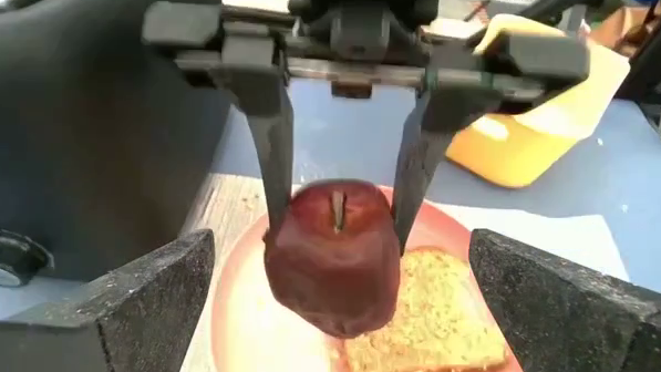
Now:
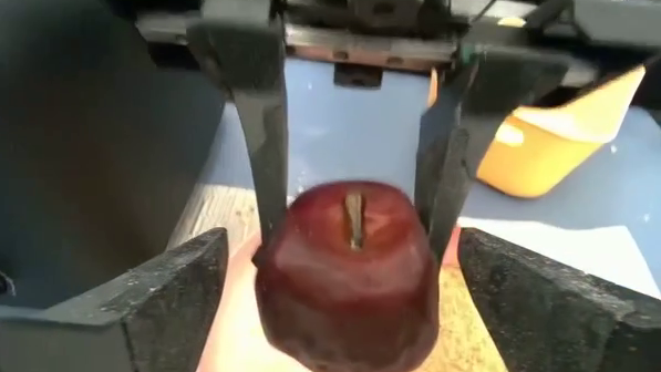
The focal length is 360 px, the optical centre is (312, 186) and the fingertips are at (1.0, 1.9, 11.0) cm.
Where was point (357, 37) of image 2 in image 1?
[344, 64]
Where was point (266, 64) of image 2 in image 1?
[270, 94]
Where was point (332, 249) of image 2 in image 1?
[319, 232]
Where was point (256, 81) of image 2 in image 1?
[263, 107]
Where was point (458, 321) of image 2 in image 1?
[438, 297]
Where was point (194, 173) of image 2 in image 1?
[206, 164]
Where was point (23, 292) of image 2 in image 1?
[60, 266]
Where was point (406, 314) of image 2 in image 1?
[370, 280]
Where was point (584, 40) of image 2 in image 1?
[519, 71]
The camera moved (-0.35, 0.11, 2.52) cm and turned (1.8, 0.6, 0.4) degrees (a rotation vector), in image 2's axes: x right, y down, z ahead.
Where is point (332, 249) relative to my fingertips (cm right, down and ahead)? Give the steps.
Match in image 1: (319, 232)
Lens distortion: small, but the point shifts too little to triangulate reliably
Estimated depth ≈ 9.8 cm
Right of the camera = (x - centre x) * depth / focal length = (332 - 312) * 9.8 / 360 = 0.5 cm
Down from the camera = (y - centre y) * depth / focal length = (249 - 186) * 9.8 / 360 = 1.7 cm
From the fingertips = (right, down, depth) - fingertips = (0.5, 1.7, 9.8) - (1.0, 1.9, 11.0) = (-0.5, -0.2, -1.2) cm
Between the fingers? yes
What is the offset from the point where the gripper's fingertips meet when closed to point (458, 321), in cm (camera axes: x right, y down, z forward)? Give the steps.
Match in image 1: (438, 297)
Lens distortion: small, but the point shifts too little to triangulate reliably
Estimated depth ≈ 20.5 cm
Right of the camera = (x - centre x) * depth / focal length = (458 - 312) * 20.5 / 360 = 8.3 cm
Down from the camera = (y - centre y) * depth / focal length = (321 - 186) * 20.5 / 360 = 7.7 cm
From the fingertips = (right, down, depth) - fingertips = (8.3, 7.7, 20.5) - (1.0, 1.9, 11.0) = (7.3, 5.8, 9.5) cm
Between the fingers? no
